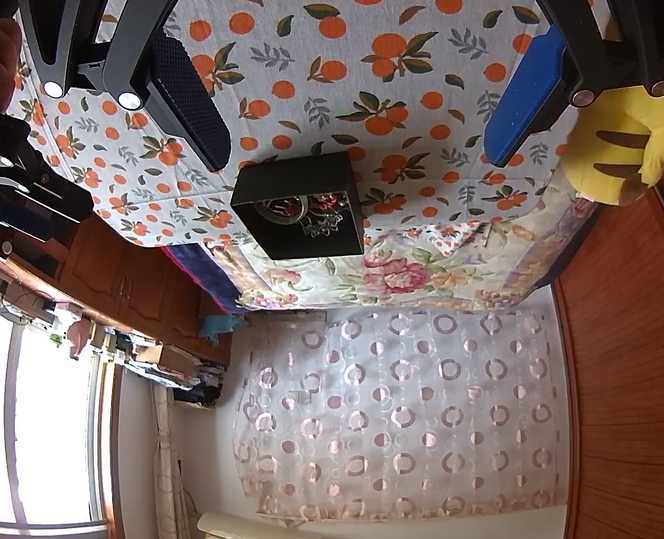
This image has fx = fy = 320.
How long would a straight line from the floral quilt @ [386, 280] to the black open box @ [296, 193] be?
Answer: 989 millimetres
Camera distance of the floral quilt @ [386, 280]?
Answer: 1255 millimetres
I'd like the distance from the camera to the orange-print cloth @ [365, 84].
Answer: 245 millimetres
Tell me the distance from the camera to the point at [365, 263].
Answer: 1138 millimetres
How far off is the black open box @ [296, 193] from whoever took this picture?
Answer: 306 millimetres
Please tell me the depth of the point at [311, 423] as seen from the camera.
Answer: 2000 millimetres
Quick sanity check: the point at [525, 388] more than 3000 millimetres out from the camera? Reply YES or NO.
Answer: NO
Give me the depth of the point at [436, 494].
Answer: 1611 millimetres
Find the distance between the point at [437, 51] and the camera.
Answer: 206 millimetres
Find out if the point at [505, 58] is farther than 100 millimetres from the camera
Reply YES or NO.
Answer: YES
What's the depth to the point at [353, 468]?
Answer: 1812 millimetres
